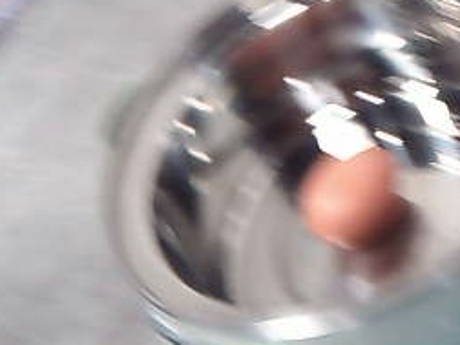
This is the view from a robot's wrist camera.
If this photo were cropped to just its right half, would most of the brown egg at (353, 205) survive the crop?
yes

To tow the brown egg at (353, 205) closer to the centre of the photo, which side of it should the rope be tied to, right or left?
left

